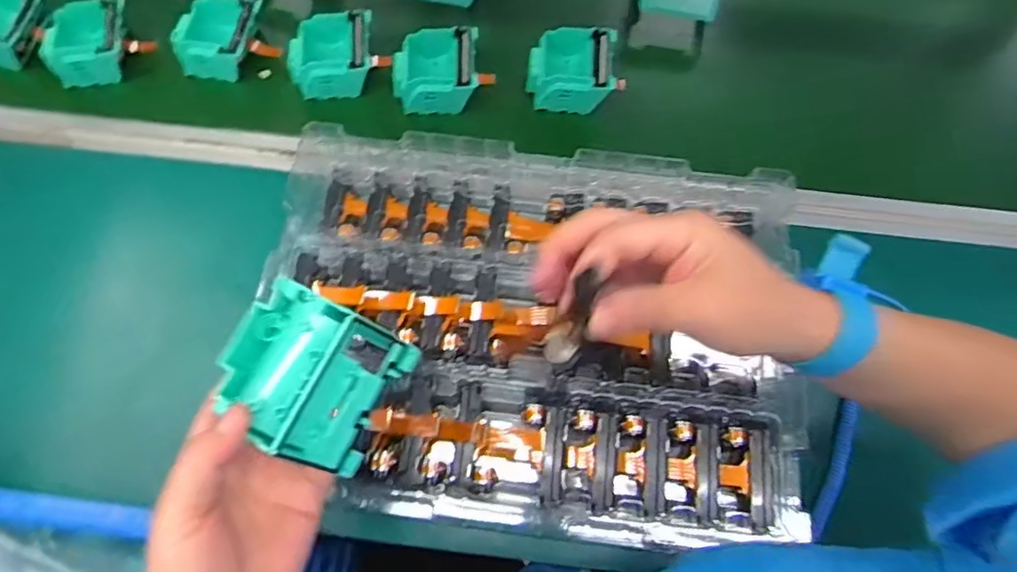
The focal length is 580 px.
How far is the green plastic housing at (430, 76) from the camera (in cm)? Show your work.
Endpoints: (435, 28), (435, 114)
True size ≈ 8.4 cm
Size in the image = 114 - 28 = 86 px
Depth = focal length × true size / size in the image = 580 × 8.4 / 86 = 56.7 cm
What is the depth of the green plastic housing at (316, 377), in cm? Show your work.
Endpoints: (232, 334), (370, 413)
True size ≈ 7.8 cm
Size in the image = √((370 - 232)² + (413 - 334)²) = 159 px
Depth = focal length × true size / size in the image = 580 × 7.8 / 159 = 28.5 cm
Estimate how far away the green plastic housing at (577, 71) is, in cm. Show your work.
Endpoints: (526, 80), (617, 80)
True size ≈ 9.1 cm
Size in the image = 617 - 526 = 91 px
Depth = focal length × true size / size in the image = 580 × 9.1 / 91 = 58.0 cm
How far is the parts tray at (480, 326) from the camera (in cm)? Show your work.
Endpoints: (281, 265), (798, 265)
True size ≈ 37.5 cm
Size in the image = 798 - 281 = 517 px
Depth = focal length × true size / size in the image = 580 × 37.5 / 517 = 42.1 cm
